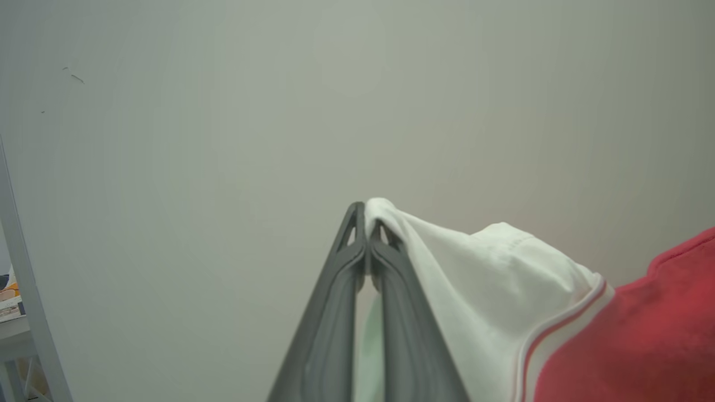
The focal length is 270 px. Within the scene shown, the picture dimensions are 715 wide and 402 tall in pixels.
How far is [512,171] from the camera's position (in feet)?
0.956

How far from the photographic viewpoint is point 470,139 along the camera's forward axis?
11.36 inches

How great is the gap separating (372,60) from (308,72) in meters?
0.066

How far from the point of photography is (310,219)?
0.298m

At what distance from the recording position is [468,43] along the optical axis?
0.276 meters

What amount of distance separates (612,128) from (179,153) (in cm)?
46.5

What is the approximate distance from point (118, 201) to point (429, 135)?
358 mm

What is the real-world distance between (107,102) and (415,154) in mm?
335

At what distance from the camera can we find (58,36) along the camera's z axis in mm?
277

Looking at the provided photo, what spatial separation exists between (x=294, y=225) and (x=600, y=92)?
361 millimetres

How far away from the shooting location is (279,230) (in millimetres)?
303

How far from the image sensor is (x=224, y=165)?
287 millimetres

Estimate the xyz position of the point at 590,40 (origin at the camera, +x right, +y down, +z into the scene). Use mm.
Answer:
(252, -163, 283)

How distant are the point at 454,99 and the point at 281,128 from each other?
176 mm

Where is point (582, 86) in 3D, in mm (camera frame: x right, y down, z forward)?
(241, -111, 283)

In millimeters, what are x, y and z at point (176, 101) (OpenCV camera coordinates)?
(-188, -92, 278)

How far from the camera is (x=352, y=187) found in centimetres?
28.5

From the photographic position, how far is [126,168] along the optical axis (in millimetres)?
291
